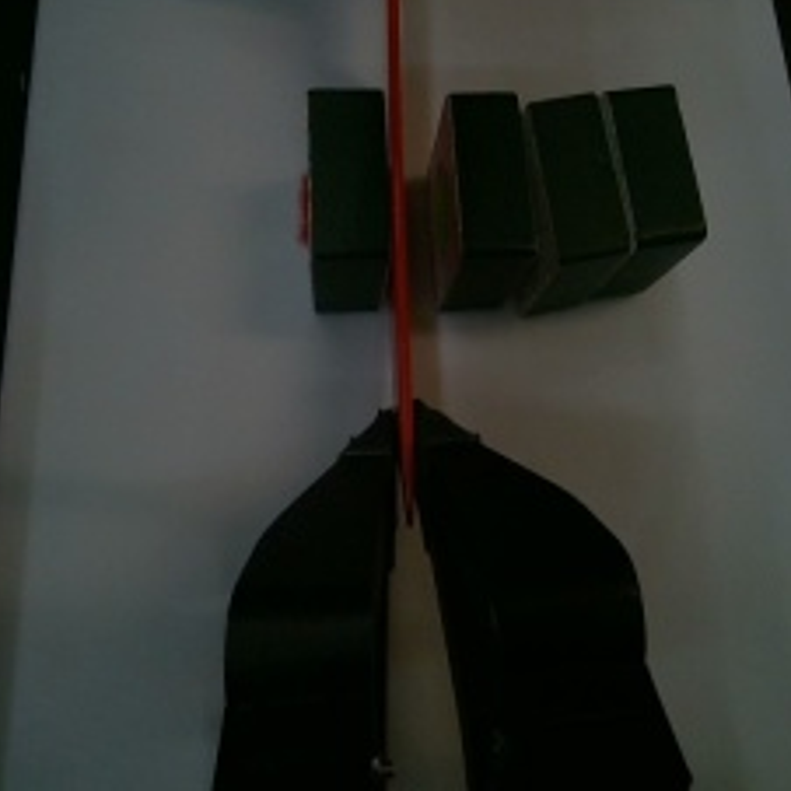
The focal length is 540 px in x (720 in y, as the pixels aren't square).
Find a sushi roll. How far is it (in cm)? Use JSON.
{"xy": [575, 194], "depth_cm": 13.8}
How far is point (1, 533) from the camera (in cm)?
14.3
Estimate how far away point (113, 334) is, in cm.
15.6
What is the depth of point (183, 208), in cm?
16.5
